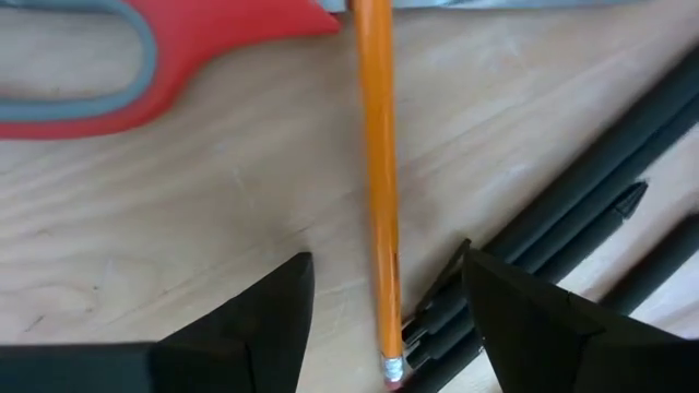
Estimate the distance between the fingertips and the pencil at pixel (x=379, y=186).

0.028 m

